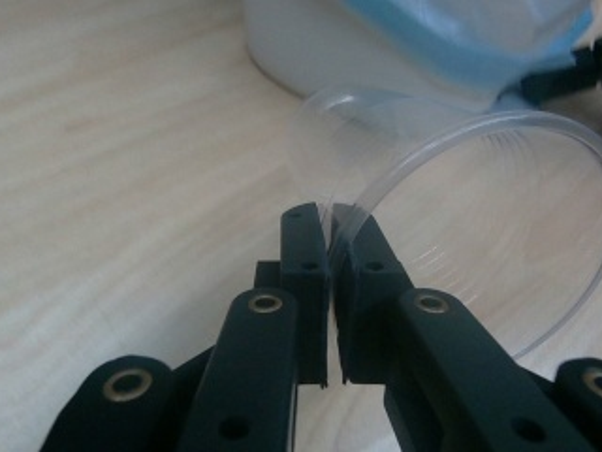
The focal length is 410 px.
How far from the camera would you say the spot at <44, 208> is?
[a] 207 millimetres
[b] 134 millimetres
[a]
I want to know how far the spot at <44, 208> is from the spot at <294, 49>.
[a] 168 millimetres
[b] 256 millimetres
[a]
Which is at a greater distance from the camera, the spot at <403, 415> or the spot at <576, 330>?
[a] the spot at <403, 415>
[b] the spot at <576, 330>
[b]
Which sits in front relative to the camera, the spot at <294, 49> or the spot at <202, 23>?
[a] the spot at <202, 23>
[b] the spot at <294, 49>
[b]
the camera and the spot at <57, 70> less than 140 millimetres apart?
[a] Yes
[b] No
[b]
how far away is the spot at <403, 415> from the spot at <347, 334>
18 millimetres
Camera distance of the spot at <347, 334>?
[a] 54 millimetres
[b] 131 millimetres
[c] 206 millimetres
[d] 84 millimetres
[d]
